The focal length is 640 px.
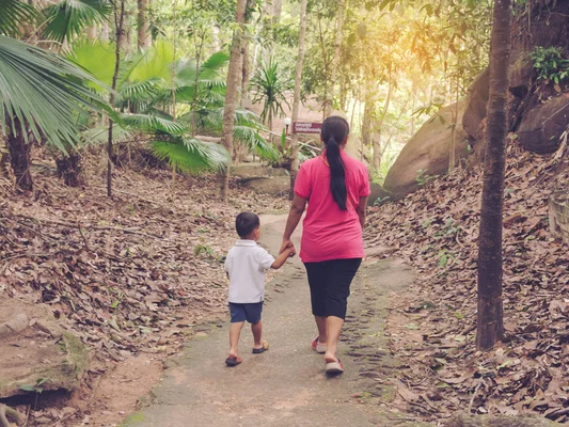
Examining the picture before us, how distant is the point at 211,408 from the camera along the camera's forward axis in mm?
4105

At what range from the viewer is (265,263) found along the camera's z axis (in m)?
4.83

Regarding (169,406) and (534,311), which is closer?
(169,406)

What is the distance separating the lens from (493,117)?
4441 millimetres

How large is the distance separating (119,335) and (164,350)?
1.35ft

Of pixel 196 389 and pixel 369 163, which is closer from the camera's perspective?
pixel 196 389

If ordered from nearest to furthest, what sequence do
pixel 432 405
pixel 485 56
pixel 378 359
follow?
pixel 432 405, pixel 378 359, pixel 485 56

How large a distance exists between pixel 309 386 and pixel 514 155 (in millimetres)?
6703

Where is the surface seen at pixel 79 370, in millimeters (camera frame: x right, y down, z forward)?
(-1285, 987, 4046)

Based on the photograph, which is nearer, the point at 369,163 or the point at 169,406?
the point at 169,406

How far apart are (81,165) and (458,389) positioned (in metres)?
8.58

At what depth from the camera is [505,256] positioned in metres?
6.76

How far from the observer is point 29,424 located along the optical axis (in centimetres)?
362

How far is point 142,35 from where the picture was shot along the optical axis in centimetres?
1771

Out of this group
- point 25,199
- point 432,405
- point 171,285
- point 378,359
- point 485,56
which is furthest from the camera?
point 485,56

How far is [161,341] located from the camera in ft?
18.2

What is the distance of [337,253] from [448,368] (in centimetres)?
116

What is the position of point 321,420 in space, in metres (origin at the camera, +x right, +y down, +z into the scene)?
(0.22, 1.24, 3.85)

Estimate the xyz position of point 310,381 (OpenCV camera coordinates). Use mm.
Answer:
(181, 1186, 4529)

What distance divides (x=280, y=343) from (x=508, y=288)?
86.5 inches

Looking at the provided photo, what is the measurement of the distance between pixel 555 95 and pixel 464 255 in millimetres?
3627

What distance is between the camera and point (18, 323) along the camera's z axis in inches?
170

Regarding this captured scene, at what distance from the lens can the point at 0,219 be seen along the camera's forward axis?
6305mm
